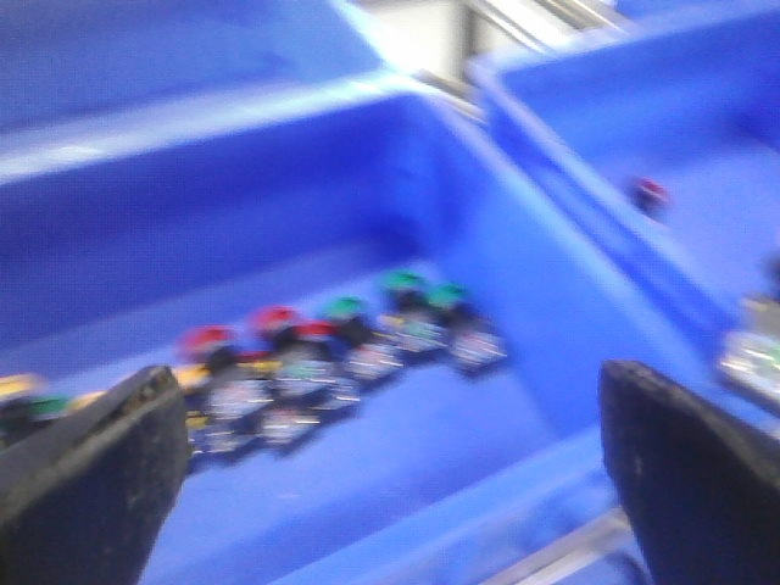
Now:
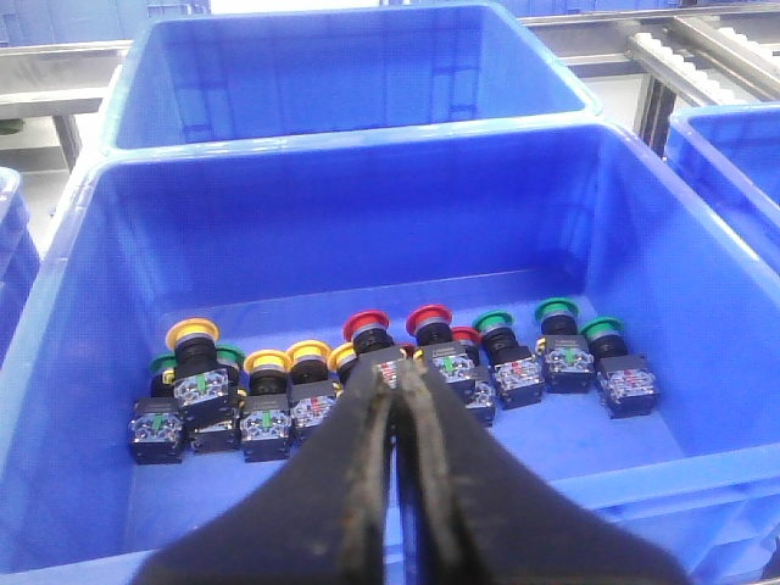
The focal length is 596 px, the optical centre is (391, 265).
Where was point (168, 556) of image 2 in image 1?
on the gripper
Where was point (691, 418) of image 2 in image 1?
[536, 371]
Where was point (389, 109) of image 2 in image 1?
[197, 77]
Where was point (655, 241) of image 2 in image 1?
[481, 210]
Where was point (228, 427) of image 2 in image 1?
hidden
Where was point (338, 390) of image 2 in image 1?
[191, 423]
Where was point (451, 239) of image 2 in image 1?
[287, 229]
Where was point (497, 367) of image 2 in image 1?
[355, 359]
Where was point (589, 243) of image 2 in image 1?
[424, 208]
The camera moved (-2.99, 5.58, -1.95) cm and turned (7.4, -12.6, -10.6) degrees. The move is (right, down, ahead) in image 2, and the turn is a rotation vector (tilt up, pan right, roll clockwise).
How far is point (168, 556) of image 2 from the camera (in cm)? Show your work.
Match in image 1: it moves with the camera, so can't triangulate
Depth by eye ≈ 5.8 cm
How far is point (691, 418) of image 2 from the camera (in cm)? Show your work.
Match in image 1: (536, 371)
Lens distortion: small
Without the rotation = (536, 371) rotated by (-7.4, 12.6, 10.6) degrees = (660, 506)
Disparity in y = 506 - 418 = 88 px
Pixels from centre = 506 - 265 = 241 px
Depth = (focal length · move down - pixels from centre · move ahead) / disparity = (596 · 5.58 - 241 · (-1.95)) / 88 = (3325.68 - (-469.95)) / 88 = 3795.63 / 88 = 43.1 cm
